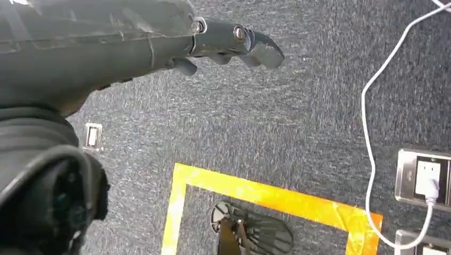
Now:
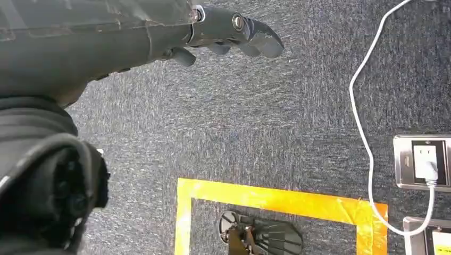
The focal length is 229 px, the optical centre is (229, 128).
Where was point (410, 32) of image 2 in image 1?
[433, 45]
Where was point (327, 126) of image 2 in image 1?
[333, 130]
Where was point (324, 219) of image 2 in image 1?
[317, 221]
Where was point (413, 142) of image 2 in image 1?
[418, 158]
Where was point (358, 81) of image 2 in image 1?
[371, 88]
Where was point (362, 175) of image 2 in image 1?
[362, 183]
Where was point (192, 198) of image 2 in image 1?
[187, 185]
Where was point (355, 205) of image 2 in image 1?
[350, 212]
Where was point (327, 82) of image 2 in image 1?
[339, 85]
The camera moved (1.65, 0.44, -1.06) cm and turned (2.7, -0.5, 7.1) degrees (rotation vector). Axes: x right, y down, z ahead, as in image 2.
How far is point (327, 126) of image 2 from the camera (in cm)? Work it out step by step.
Match in image 1: (333, 130)
Lens distortion: small
With the camera's turn undone = (333, 130) rotated by (-2.7, 0.5, -7.1) degrees = (336, 128)
Shift in x = 336 − 327 = 9 px, too small to triangulate
Estimated depth ≈ 56.1 cm
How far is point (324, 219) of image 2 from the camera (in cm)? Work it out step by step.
Match in image 1: (317, 221)
Lens distortion: small
With the camera's turn undone = (317, 221) rotated by (-2.7, 0.5, -7.1) degrees = (333, 222)
Shift in x = 333 − 324 = 9 px, too small to triangulate
Estimated depth ≈ 54.7 cm
